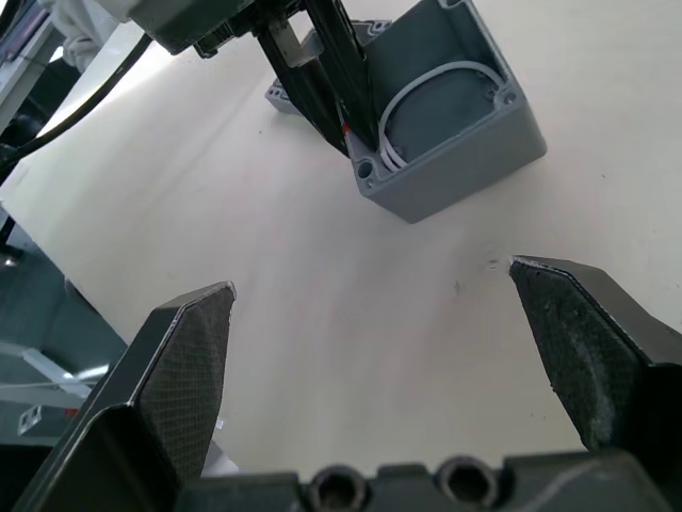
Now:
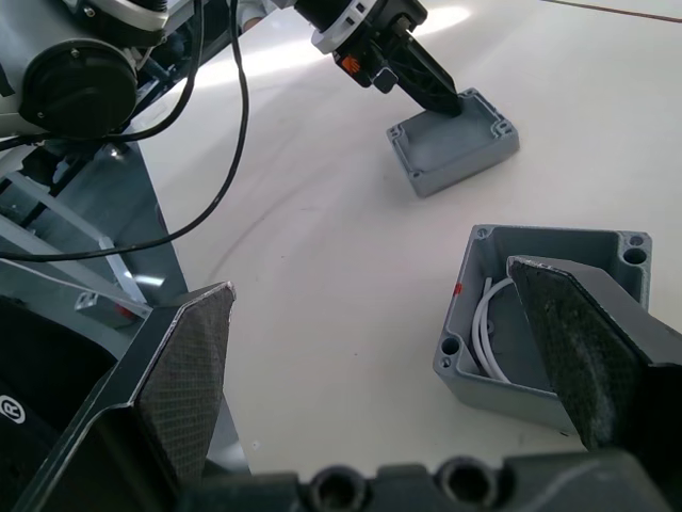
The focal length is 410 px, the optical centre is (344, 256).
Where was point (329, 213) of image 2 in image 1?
[223, 190]
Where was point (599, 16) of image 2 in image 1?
out of view
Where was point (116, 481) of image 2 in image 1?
on the gripper
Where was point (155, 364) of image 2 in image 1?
on the gripper
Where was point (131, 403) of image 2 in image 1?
on the gripper
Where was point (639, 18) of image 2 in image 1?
out of view
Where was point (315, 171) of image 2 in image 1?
[197, 160]
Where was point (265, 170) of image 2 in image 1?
[148, 182]
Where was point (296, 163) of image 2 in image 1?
[176, 162]
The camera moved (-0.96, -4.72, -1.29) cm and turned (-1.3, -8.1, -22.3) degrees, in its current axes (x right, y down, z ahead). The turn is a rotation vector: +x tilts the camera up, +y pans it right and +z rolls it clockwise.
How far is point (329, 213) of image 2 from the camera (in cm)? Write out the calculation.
In image 1: (223, 190)
Lens distortion: small
Without the rotation = (223, 190) rotated by (1.3, 8.1, 22.3) degrees = (317, 153)
Shift in y = 153 - 213 = -60 px
Pixels from centre = 153 - 256 = -103 px
Depth = (focal length * move down - pixels from centre * move ahead) / shift = (410 * (-4.72) - (-103) * (-1.29)) / (-60) = (-1935.2 - 132.87) / (-60) = -2068.07 / (-60) = 34.5 cm
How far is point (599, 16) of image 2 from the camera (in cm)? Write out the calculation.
In image 1: out of view, so can't triangulate
Depth: about 33.0 cm
